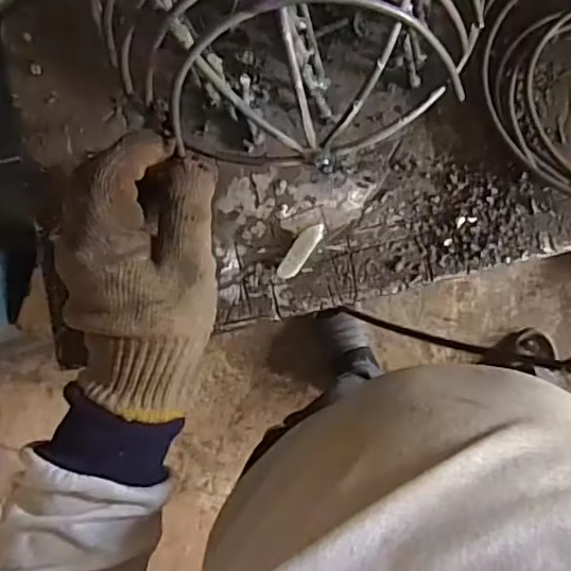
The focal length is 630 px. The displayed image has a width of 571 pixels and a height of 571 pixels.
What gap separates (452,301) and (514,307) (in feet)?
0.39

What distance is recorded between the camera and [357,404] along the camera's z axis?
0.36 meters

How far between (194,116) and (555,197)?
0.771 feet

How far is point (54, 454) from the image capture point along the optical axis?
34.4 centimetres

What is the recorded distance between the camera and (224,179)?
40.3cm

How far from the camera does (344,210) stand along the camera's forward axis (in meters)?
0.39

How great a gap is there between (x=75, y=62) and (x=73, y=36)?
1.7cm

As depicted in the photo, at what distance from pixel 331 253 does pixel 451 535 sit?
0.19 m

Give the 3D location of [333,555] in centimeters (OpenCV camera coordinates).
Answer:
(2.0, 10.4, 25.7)

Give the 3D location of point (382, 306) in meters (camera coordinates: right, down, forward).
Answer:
(0.197, 0.037, 1.256)

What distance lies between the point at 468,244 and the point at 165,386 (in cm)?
19.4

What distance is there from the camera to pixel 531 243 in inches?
14.76

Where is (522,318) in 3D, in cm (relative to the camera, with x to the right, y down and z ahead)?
(46.7, 6.2, 121.5)

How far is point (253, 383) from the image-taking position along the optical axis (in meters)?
1.31

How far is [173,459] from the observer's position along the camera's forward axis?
1347 mm

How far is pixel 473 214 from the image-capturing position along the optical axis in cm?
37.8

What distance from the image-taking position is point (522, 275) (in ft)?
4.00
